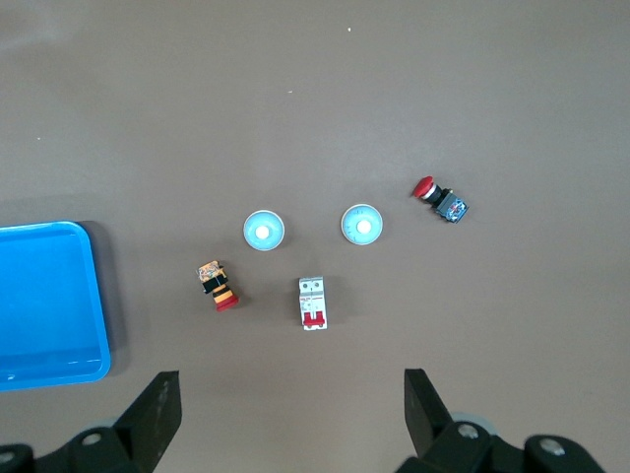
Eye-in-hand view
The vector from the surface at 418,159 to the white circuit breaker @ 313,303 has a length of 275 millimeters.
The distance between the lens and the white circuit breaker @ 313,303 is 563 millimeters.
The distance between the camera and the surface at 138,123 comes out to 595 millimeters.
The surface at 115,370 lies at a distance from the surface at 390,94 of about 638 millimeters.
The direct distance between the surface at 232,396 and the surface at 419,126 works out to 538 millimeters.
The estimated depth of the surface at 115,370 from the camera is 641 millimeters.
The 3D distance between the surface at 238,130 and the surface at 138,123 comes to 159 millimeters.
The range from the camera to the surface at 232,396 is 644 millimeters.
